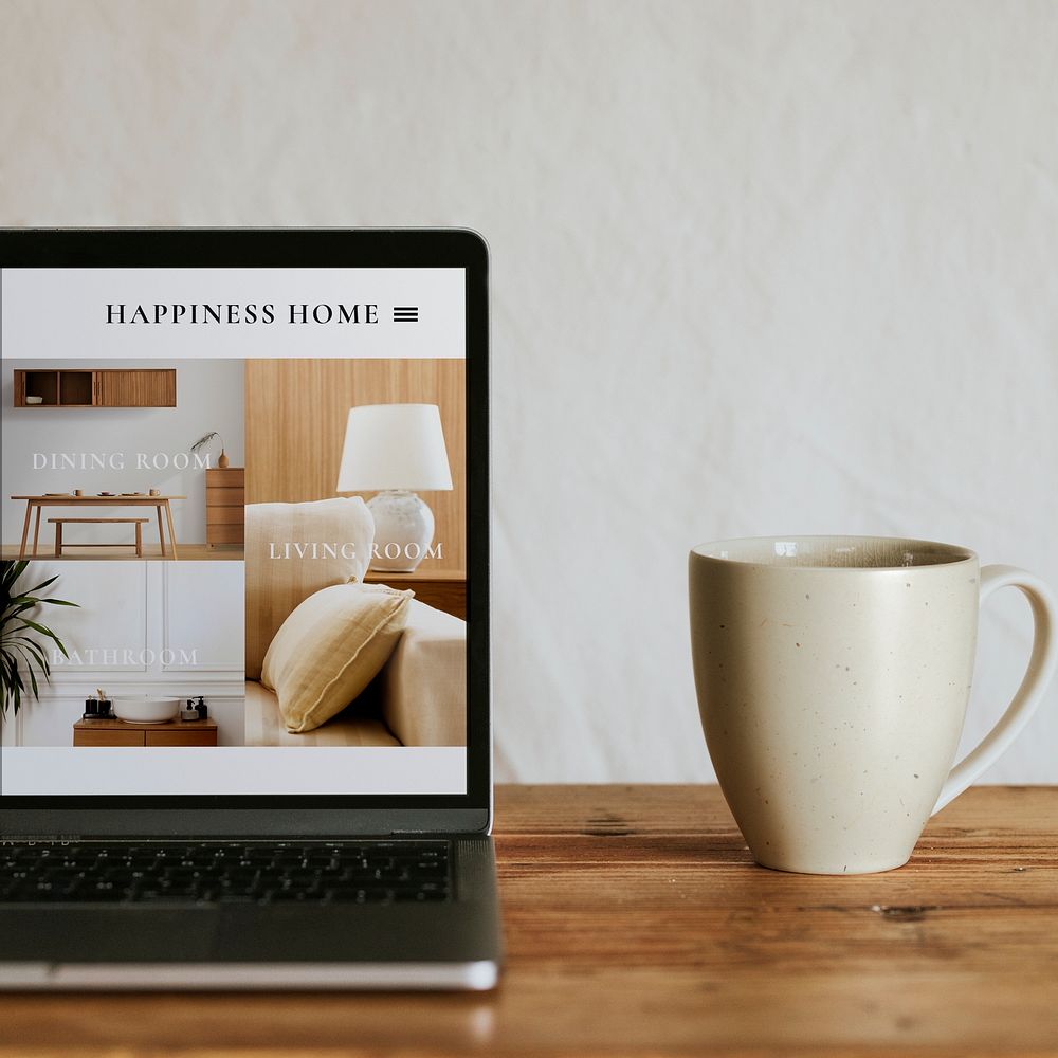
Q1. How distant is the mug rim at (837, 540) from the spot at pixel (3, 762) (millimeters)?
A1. 285 mm

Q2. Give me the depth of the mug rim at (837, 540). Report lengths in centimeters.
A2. 55.8 cm

